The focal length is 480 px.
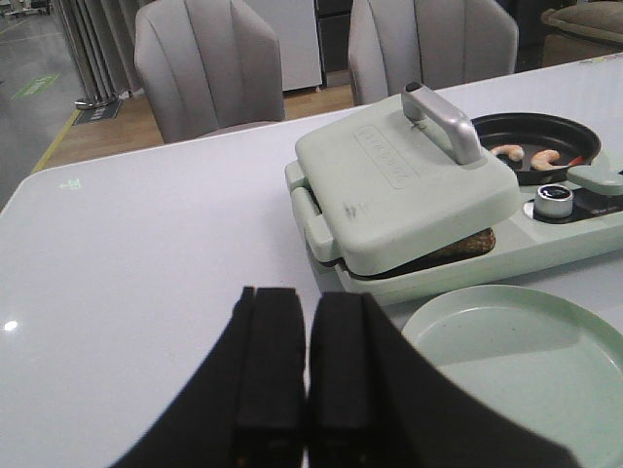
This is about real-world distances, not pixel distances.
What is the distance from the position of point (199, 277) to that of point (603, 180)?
0.421m

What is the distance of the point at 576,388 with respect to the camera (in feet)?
1.201

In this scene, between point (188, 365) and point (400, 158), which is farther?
point (400, 158)

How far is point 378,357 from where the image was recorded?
0.085 metres

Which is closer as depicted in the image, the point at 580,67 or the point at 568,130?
the point at 568,130

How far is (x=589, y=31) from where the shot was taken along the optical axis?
5.190ft

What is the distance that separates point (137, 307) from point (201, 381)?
0.478 metres

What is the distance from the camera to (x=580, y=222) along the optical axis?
448 mm

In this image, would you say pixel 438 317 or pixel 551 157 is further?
pixel 551 157

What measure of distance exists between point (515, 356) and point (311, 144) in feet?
1.021

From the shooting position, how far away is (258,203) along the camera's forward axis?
0.678 m

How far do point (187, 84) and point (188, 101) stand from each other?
0.190 feet

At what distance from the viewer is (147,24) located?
1.531m

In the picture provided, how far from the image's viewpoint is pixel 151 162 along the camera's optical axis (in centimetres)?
84.3

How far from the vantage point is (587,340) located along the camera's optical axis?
0.397 m

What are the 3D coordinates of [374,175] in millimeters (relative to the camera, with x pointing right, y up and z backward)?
(61, 37, -472)

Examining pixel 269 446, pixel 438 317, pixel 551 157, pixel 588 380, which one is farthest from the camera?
pixel 551 157

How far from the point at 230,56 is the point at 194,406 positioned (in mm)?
1707

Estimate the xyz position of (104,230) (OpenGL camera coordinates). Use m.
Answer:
(-0.288, -0.025, -0.665)

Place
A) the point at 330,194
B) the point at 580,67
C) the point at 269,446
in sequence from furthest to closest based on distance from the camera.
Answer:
the point at 580,67 → the point at 330,194 → the point at 269,446

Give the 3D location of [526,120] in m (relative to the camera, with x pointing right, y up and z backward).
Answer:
(0.277, 0.119, -0.623)

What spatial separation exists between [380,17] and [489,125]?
2.701 feet

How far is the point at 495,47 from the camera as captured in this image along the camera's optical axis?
1315mm
